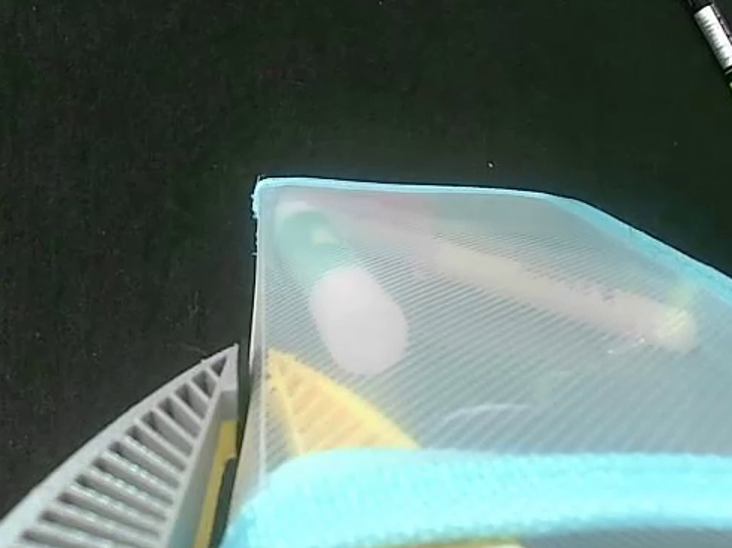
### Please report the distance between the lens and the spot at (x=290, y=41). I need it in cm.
34.0 cm.

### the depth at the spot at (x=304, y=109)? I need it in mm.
338 mm.

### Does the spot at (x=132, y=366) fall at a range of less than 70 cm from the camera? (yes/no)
Yes.

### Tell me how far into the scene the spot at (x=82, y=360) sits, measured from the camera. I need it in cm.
31.8 cm.

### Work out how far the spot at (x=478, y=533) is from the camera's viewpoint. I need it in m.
0.081 m.

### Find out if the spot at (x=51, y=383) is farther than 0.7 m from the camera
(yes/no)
No.

